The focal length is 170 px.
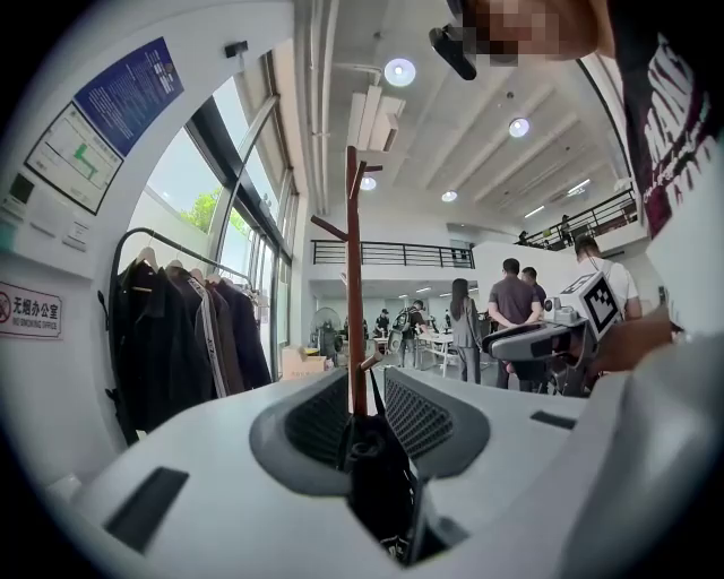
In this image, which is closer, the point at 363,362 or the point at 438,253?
the point at 363,362

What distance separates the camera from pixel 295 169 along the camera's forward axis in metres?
3.327

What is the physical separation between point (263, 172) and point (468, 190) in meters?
6.720

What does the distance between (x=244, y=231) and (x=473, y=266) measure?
6.722 metres

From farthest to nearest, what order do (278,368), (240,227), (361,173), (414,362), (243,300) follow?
(414,362)
(278,368)
(240,227)
(243,300)
(361,173)

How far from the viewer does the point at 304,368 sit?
2.556 m

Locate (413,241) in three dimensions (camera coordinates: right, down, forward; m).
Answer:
(1.628, -1.509, 5.391)

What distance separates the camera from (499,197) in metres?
5.247

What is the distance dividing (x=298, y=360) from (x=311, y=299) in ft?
8.265

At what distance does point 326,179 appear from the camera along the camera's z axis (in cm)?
398.9

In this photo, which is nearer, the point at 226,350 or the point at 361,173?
the point at 361,173

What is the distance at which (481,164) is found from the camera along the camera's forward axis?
401.7 centimetres

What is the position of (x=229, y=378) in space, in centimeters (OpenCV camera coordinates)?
(-55.4, 37.6, 54.5)

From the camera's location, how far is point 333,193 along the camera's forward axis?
5074mm

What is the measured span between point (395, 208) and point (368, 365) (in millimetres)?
6013

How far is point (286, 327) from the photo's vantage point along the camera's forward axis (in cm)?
349.8

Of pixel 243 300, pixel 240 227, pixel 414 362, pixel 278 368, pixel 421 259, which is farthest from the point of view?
pixel 421 259

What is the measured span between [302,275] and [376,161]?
12.868ft

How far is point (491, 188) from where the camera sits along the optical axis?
15.700 ft

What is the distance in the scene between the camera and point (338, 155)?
12.782ft

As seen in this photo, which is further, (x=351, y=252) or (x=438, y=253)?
(x=438, y=253)

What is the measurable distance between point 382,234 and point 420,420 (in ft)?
18.243

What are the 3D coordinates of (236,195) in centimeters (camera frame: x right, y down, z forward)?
(-131.7, -96.0, 140.6)
